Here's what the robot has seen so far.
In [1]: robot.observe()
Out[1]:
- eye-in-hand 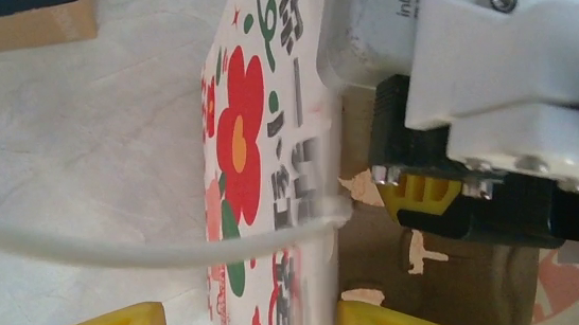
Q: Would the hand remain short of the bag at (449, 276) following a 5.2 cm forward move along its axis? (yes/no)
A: yes
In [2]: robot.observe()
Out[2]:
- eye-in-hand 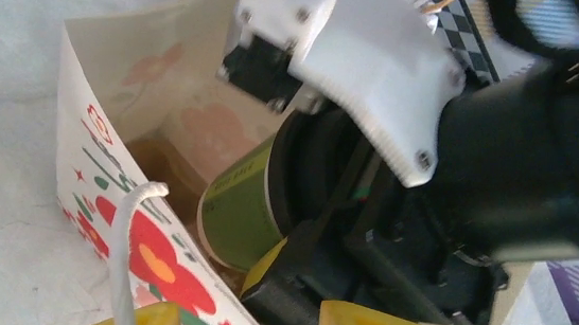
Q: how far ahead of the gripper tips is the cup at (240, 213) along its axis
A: 9.4 cm
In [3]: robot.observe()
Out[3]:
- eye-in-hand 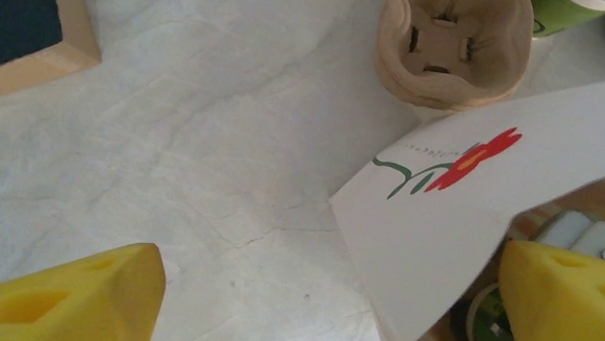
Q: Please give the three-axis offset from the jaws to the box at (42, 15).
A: 20.8 cm left; 0.5 cm up; 22.8 cm forward
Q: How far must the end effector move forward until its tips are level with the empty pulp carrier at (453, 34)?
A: 25.8 cm
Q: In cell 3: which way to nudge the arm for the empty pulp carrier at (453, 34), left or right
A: right
